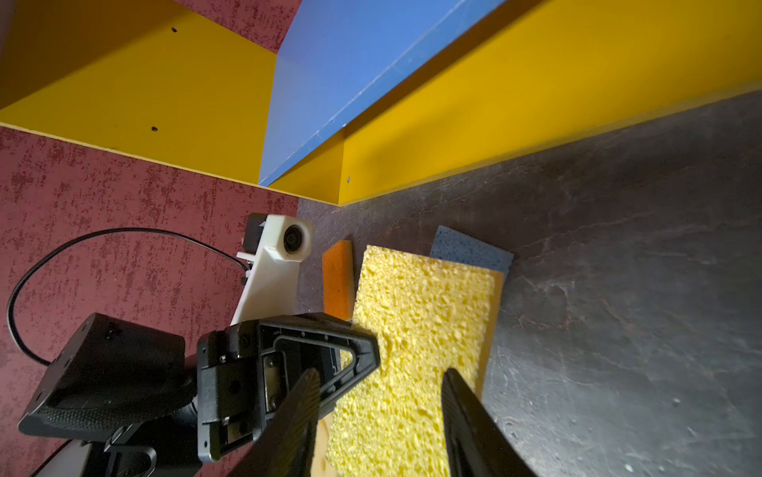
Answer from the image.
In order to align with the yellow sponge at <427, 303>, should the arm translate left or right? right
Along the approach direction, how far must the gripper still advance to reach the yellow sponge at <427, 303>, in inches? 1.7in
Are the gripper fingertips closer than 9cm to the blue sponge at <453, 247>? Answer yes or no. no
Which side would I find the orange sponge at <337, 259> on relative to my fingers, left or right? left
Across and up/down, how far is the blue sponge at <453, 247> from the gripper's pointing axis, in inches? right 2.9in, then down 1.4in
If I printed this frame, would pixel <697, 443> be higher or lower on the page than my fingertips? lower
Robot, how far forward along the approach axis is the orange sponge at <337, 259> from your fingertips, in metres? 0.300m
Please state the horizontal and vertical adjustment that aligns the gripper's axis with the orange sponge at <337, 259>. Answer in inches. left 2.5in, then down 5.3in
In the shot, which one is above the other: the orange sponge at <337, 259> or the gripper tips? the orange sponge at <337, 259>
